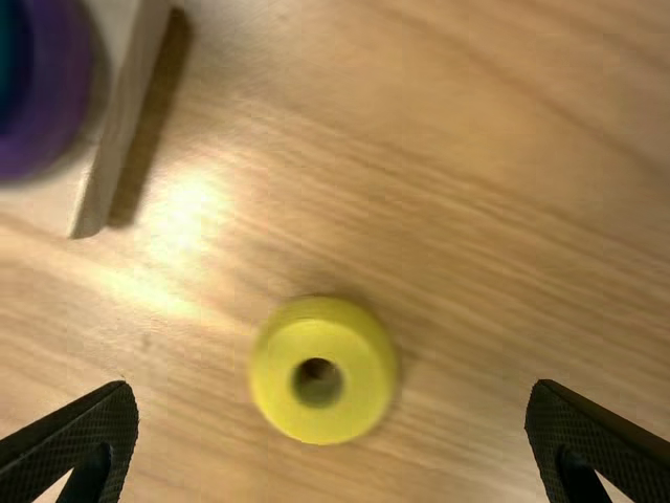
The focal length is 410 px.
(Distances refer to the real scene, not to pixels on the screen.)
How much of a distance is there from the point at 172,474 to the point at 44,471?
11.2cm

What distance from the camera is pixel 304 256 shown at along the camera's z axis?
0.466 ft

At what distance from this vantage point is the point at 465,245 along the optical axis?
0.446 ft

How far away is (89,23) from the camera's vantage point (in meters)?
0.113

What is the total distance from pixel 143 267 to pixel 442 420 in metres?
0.122

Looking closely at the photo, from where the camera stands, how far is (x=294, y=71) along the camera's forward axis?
132 mm

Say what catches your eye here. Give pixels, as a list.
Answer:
- yellow ring (285, 383)

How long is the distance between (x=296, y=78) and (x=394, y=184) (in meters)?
0.047

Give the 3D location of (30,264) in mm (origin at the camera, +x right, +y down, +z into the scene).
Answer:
(-113, 4, 152)

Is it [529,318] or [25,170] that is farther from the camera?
[529,318]

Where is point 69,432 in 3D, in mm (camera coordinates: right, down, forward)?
(-46, 32, 72)

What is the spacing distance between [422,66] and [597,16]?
5.3 cm

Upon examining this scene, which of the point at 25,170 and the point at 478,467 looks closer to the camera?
the point at 25,170

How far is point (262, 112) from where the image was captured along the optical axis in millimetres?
135

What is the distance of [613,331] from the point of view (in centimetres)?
13.6

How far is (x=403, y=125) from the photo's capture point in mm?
131

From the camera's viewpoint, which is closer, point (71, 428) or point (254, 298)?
point (71, 428)

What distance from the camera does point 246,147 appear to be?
0.451 ft
